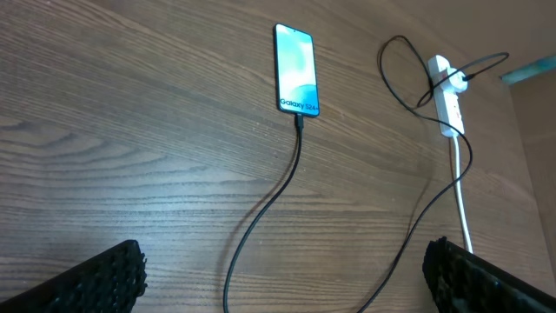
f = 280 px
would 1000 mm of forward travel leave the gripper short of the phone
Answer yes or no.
No

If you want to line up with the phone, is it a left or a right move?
Right

